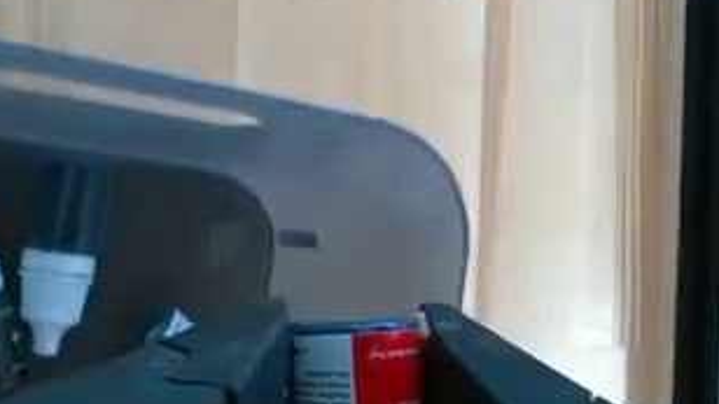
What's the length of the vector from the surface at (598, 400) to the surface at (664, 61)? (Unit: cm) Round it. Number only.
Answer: 25
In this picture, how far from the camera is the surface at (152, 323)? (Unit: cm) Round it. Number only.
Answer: 20
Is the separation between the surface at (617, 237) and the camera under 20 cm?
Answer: No
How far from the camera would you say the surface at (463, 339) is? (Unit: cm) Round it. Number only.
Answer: 9
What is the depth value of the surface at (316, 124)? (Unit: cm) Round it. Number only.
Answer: 23
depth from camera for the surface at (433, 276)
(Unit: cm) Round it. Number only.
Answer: 25
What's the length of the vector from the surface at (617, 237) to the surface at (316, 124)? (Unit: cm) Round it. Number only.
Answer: 13
